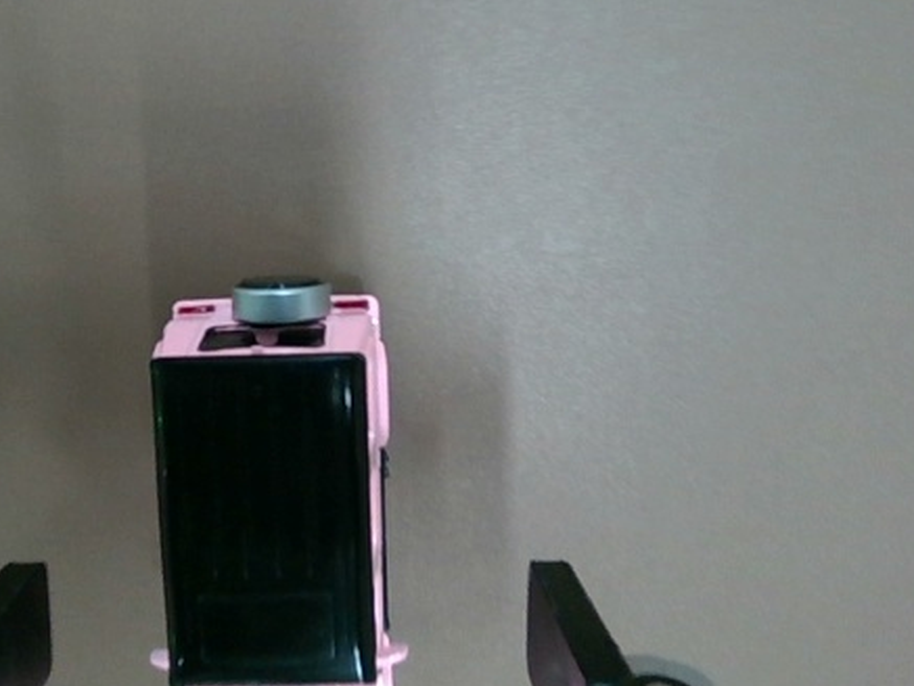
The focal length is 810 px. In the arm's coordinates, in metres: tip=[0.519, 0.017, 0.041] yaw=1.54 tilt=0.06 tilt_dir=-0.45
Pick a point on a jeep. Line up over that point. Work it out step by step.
Jeep: pixel (272, 532)
Where the gripper would land: (290, 576)
Gap right in the image ≈ -0.002 m
Gap up in the image ≈ 0.011 m
Image right, in the arm's axes = (cos(yaw), sin(yaw)) = (cos(1.54), sin(1.54)) = (0.031, 1.000)
Image up, in the arm's axes = (-sin(yaw), cos(yaw)) = (-1.000, 0.031)
Move = gap right × image right + gap up × image up = -0.002 × (0.031, 1.000) + 0.011 × (-1.000, 0.031) = (-0.011, -0.002) m
Target = tip + move = (0.519, 0.017) + (-0.011, -0.002) = (0.508, 0.015) m
Length of the move = √((-0.011)² + (-0.002)²) = 0.011 m
Lined up before the move (within 0.02 m)? 0.011 < 0.02, so yes
